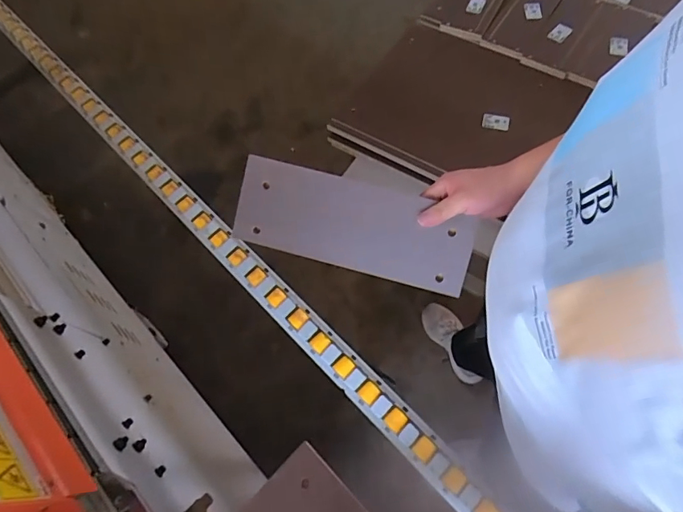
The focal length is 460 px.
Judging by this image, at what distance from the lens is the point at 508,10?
3.944 feet

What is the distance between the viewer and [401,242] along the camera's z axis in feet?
2.036

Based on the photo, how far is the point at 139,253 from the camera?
187.8cm

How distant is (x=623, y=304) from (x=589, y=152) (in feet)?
0.352

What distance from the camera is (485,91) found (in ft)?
3.447

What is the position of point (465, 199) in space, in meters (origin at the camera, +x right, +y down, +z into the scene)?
(0.158, -0.073, 0.568)

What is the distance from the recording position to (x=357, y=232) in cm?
63.1

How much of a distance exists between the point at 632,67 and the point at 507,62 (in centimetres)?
92.7

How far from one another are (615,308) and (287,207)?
45.9cm

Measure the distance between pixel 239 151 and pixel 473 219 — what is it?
1372 mm

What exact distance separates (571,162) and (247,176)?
0.434 meters

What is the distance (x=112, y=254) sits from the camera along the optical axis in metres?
1.940

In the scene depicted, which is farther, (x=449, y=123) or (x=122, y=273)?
(x=122, y=273)

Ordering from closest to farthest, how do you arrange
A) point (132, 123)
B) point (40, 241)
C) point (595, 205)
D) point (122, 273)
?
point (595, 205) → point (40, 241) → point (122, 273) → point (132, 123)

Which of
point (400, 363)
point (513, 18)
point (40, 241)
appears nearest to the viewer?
point (513, 18)

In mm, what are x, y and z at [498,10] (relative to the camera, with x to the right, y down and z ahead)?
(442, -693, 1214)

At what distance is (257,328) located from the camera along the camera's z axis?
149.2 centimetres

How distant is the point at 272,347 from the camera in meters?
1.480

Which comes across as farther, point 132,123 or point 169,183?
point 132,123

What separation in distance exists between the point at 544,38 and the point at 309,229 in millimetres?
955

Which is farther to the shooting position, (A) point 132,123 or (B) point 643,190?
(A) point 132,123

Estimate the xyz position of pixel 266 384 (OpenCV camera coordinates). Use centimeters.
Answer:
(-22.7, 38.8, 143.7)

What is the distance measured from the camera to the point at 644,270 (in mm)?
240
